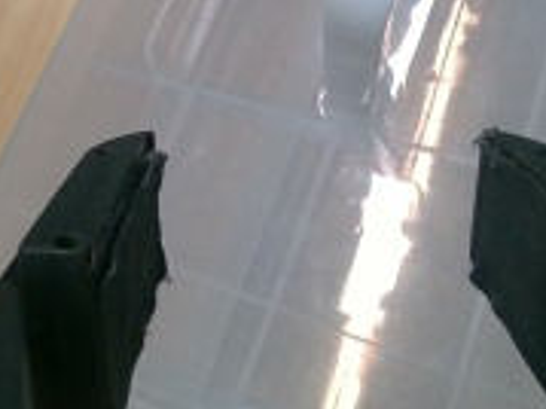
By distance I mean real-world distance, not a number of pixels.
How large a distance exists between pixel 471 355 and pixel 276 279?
0.322ft

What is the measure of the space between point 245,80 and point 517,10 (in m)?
0.152

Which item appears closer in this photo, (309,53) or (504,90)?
(504,90)

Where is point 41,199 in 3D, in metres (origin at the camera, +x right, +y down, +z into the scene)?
(-0.139, -0.003, 0.392)

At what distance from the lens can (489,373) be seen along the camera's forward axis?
30.2cm

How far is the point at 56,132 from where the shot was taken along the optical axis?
0.404 metres

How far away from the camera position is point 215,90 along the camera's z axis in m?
0.382

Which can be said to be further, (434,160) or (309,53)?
(309,53)

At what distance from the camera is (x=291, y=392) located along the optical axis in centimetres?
32.3

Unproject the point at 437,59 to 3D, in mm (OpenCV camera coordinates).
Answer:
(87, -77, 349)

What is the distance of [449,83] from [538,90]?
0.043 m

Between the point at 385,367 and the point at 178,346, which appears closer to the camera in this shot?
the point at 385,367

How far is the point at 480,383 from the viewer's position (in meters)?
0.302

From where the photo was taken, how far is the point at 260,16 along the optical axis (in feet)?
1.273

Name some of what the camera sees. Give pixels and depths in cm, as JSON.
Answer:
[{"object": "lid", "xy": [456, 83], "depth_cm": 34.3}]

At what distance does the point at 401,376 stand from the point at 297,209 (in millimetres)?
96

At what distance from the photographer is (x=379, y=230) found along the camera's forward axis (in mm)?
333

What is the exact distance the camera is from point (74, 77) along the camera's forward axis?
413mm
